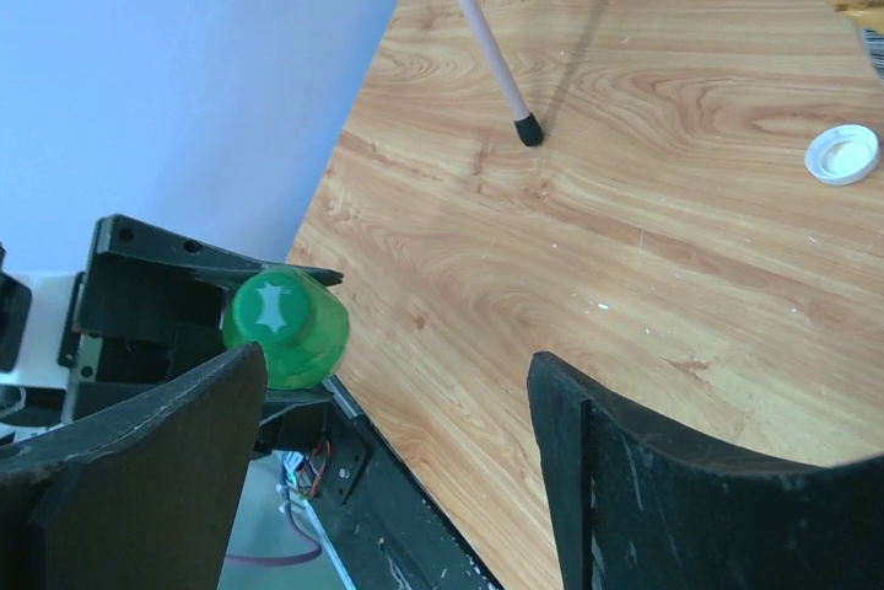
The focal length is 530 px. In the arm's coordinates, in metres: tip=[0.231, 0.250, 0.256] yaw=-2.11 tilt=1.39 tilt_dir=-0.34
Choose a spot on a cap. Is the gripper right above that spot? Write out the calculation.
Cap: at (842, 156)
Spot straight below the gripper: (721, 440)
Gap right in the picture ≈ 0.097 m
Gap up in the picture ≈ 0.137 m
Picture right, in the arm's axes = (cos(yaw), sin(yaw)) = (cos(-2.11), sin(-2.11)) = (-0.513, -0.858)
Picture up, in the arm's axes = (-sin(yaw), cos(yaw)) = (0.858, -0.513)
Move = gap right · picture right + gap up · picture up = 0.097 · (-0.513, -0.858) + 0.137 · (0.858, -0.513) = (0.068, -0.154) m
New position = tip + move = (0.231, 0.250) + (0.068, -0.154) = (0.299, 0.096) m
Length of the move = √(0.068² + (-0.154)²) = 0.168 m
Lined up (within 0.02 m)? 0.168 ≥ 0.02, so no
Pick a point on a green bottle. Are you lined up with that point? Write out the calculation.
Green bottle: at (285, 314)
Spot straight below the gripper: (721, 440)
Gap right in the picture ≈ -0.061 m
Gap up in the picture ≈ 0.030 m
Picture right, in the arm's axes = (cos(yaw), sin(yaw)) = (cos(-2.11), sin(-2.11)) = (-0.513, -0.858)
Picture up, in the arm's axes = (-sin(yaw), cos(yaw)) = (0.858, -0.513)
Move = gap right · picture right + gap up · picture up = -0.061 · (-0.513, -0.858) + 0.030 · (0.858, -0.513) = (0.057, 0.037) m
New position = tip + move = (0.231, 0.250) + (0.057, 0.037) = (0.288, 0.287) m
Length of the move = √(0.057² + 0.037²) = 0.068 m
Lined up (within 0.02 m)? 0.068 ≥ 0.02, so no
